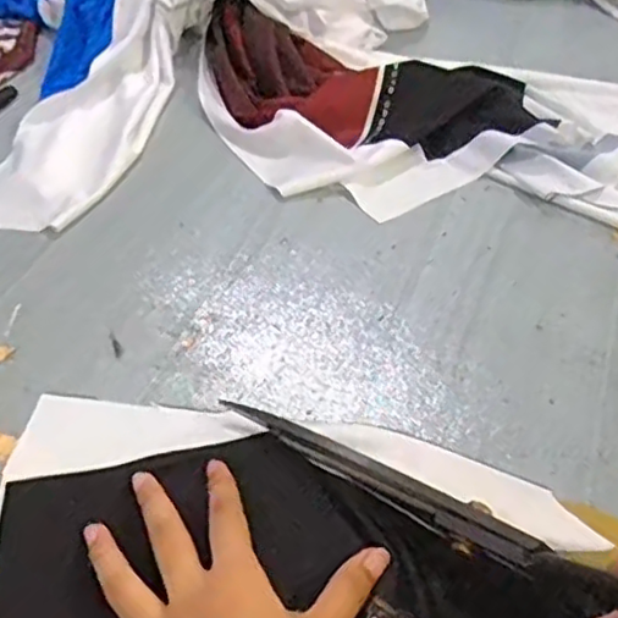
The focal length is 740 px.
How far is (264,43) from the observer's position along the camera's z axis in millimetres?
643

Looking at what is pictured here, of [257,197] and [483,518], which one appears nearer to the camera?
[483,518]

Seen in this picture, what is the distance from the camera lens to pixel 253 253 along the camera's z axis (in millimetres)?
509

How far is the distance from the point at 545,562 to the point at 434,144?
0.358 meters

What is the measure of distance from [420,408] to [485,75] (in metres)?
0.321

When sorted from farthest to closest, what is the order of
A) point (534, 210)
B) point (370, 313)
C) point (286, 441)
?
point (534, 210), point (370, 313), point (286, 441)

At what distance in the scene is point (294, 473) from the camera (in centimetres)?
38.7

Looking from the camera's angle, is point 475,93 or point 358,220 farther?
point 475,93

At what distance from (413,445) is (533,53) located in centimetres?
52.1

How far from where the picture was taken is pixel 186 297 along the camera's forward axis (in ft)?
1.571

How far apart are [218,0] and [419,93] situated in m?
0.241

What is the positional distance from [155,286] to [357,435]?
170mm

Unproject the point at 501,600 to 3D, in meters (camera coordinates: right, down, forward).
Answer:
(0.088, 0.133, 0.336)

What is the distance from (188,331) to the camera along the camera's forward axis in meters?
0.460

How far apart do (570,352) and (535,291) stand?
0.175ft

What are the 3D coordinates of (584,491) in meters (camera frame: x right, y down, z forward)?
(0.142, 0.094, 0.374)

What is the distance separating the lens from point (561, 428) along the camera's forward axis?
40.1cm

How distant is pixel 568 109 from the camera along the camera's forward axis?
0.581 metres

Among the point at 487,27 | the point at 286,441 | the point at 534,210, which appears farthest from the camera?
the point at 487,27

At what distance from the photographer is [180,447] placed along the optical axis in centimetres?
40.2

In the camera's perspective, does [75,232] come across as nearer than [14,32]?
Yes

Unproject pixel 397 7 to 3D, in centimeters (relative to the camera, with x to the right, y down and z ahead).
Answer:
(8.5, -29.1, 70.0)

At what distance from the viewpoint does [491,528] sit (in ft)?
1.099
